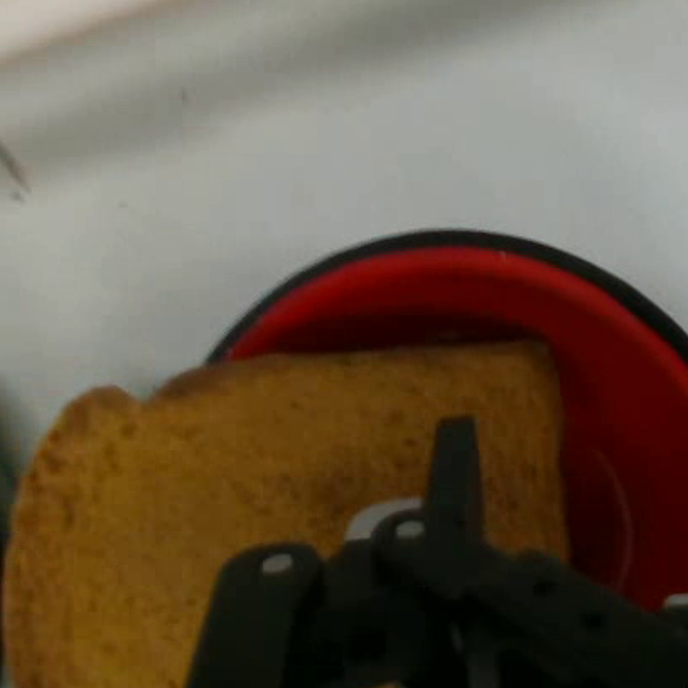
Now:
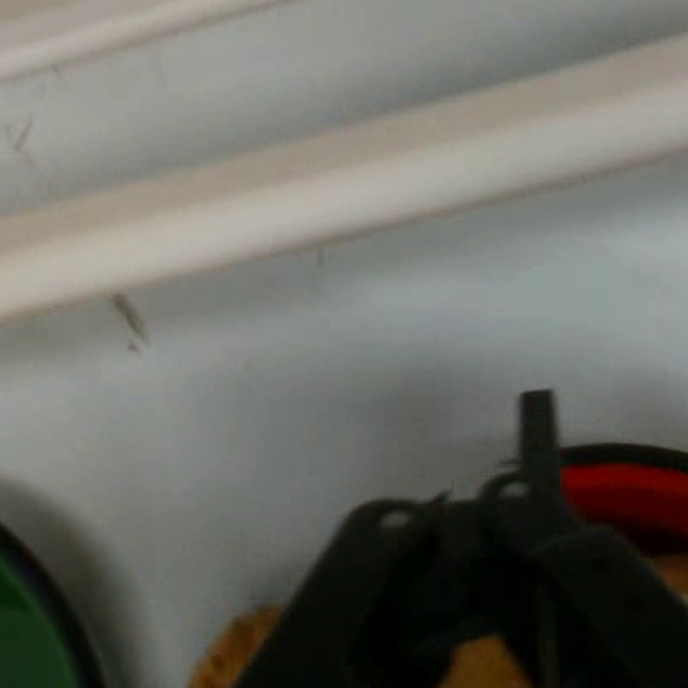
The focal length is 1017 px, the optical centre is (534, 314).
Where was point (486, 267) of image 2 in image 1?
[341, 94]
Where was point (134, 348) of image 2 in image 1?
[17, 196]
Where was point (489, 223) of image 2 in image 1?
[341, 50]
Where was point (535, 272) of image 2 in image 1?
[387, 95]
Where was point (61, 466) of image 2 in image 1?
out of view
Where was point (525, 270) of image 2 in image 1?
[378, 94]
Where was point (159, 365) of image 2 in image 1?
[41, 211]
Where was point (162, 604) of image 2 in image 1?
hidden
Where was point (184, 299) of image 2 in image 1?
[59, 146]
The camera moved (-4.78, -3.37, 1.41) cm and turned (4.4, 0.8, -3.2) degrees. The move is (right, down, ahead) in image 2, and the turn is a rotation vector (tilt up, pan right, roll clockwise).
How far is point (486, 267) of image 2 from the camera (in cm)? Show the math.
In image 1: (341, 94)
Lens distortion: small
Without the rotation = (341, 94) rotated by (-4.4, -0.8, 3.2) degrees = (339, 163)
Disparity in x = 339 - 486 = -147 px
Pixels from centre = 339 - 534 = -195 px
Depth = (focal length * move right - pixels from centre * move ahead) / disparity = (1017 * (-4.78) - (-195) * 1.41) / (-147) = (-4861.26 - (-274.95)) / (-147) = -4586.31 / (-147) = 31.2 cm
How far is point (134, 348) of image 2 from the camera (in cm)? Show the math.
In image 1: (17, 196)
Lens distortion: too large to triangulate
Estimated depth ~ 33.0 cm
